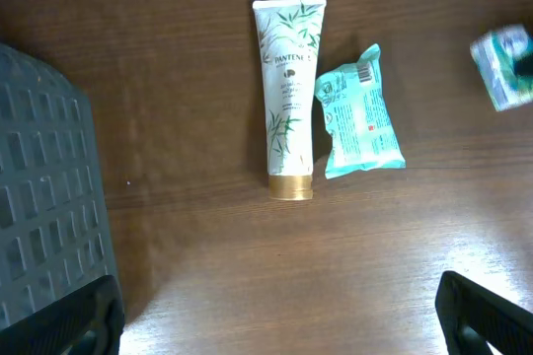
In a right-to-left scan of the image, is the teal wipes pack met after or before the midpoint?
Before
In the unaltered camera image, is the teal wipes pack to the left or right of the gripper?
Right
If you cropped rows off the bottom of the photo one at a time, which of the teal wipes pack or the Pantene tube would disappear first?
The teal wipes pack
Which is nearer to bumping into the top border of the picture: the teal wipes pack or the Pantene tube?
The Pantene tube
